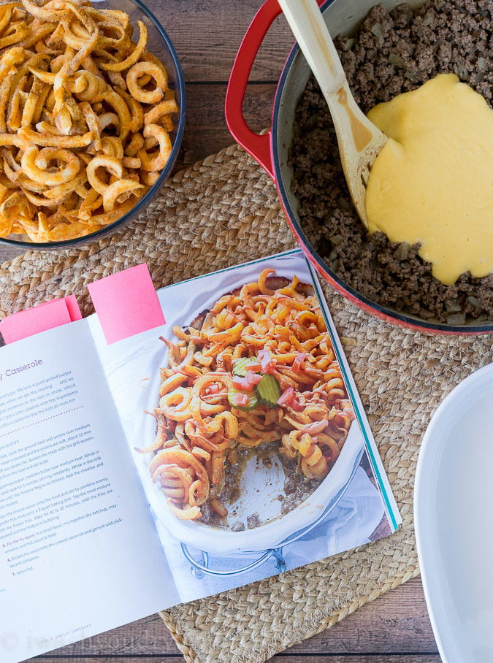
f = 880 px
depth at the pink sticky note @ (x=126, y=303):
0.73 m
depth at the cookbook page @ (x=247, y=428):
0.72 m
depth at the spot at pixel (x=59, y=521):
0.72 m
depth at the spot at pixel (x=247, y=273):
0.73 m
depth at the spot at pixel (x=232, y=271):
0.73 m
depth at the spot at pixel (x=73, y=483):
0.72 m
